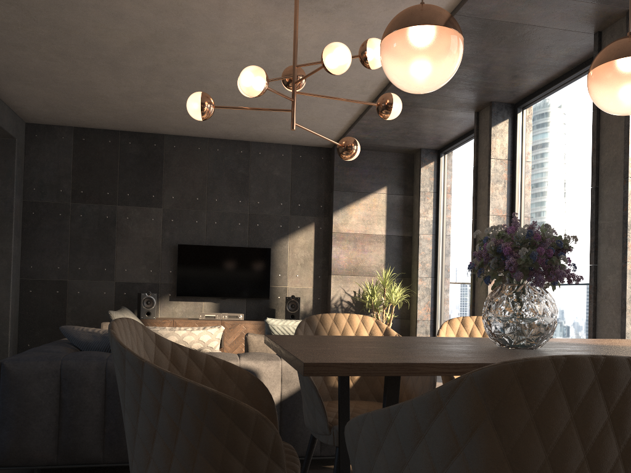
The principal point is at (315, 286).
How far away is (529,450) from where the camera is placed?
2.61 feet

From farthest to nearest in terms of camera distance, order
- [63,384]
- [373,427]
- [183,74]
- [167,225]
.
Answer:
[167,225]
[183,74]
[63,384]
[373,427]

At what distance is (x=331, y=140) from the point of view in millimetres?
4195

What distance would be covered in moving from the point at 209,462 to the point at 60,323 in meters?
6.63

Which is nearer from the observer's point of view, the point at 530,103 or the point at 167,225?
the point at 530,103

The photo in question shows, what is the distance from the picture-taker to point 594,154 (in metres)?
4.19

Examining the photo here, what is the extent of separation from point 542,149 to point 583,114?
602 mm

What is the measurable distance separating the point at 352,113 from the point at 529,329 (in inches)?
209

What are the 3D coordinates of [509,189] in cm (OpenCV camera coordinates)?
(205, -103, 576)

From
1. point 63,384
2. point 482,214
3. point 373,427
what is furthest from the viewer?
point 482,214

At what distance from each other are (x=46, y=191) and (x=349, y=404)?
6.66m

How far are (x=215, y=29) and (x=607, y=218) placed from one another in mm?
3412

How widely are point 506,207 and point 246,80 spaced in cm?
345

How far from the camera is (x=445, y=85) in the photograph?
17.6ft

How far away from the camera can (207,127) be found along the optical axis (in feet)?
23.3

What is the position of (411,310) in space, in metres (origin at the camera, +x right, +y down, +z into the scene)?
(1.39, 0.35, 7.85)

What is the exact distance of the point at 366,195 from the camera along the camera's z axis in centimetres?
779

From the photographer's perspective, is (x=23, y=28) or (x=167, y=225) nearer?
(x=23, y=28)

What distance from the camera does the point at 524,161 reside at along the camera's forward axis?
565 centimetres

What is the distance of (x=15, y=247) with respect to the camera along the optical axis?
683 cm

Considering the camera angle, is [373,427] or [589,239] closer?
[373,427]

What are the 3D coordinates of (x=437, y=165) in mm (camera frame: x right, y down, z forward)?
(1720, -1694, 7651)

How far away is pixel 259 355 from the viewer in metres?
2.82
